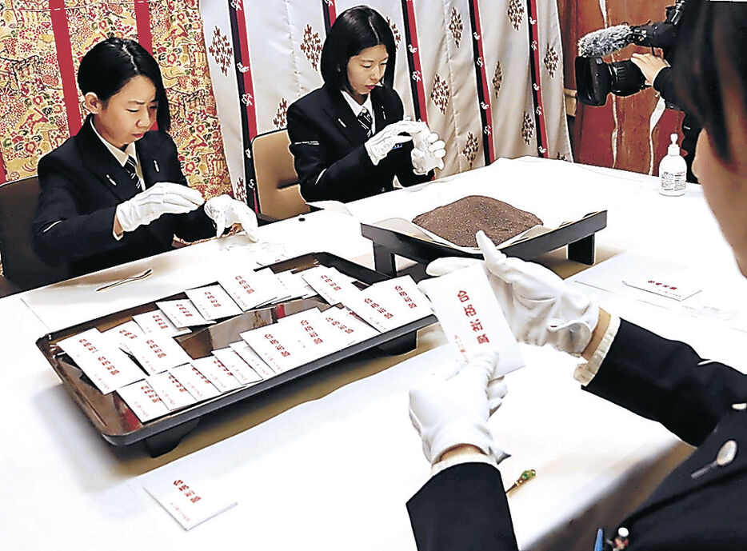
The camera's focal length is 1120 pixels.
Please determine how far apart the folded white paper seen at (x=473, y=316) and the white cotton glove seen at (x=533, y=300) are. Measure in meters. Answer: 0.106 meters
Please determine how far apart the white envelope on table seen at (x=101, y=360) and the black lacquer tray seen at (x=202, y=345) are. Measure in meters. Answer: 0.146 meters
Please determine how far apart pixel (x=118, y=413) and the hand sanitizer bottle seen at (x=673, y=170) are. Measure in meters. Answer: 1.355 meters
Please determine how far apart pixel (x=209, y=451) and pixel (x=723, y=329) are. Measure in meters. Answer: 0.772 meters
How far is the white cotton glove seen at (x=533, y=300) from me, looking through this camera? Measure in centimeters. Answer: Roughly 145.4 centimeters.
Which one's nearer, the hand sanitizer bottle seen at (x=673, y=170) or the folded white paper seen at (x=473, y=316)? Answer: Going with the folded white paper.
